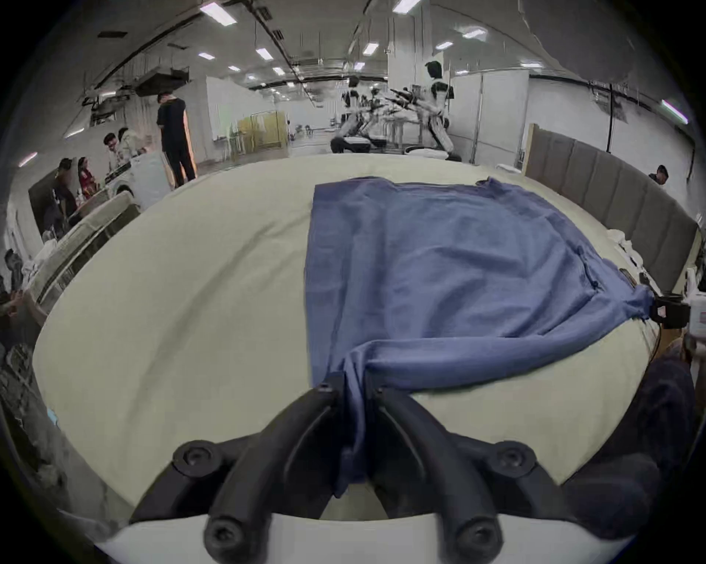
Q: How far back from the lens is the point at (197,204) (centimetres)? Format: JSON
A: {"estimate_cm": 43.5}
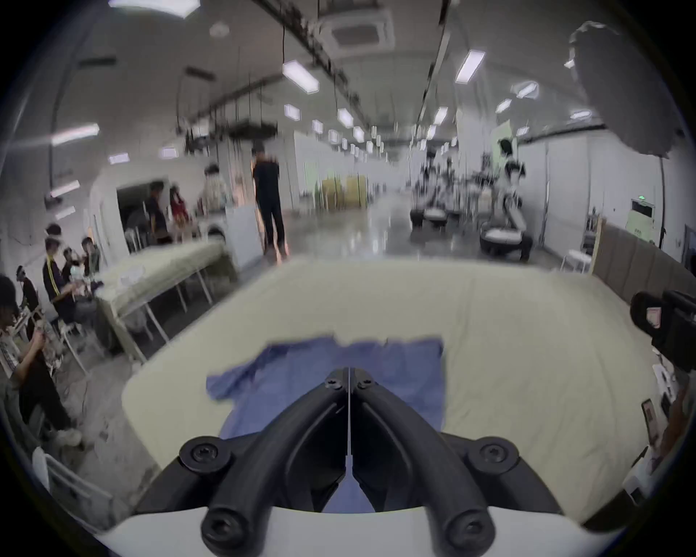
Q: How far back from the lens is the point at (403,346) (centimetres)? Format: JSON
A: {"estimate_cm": 46.3}
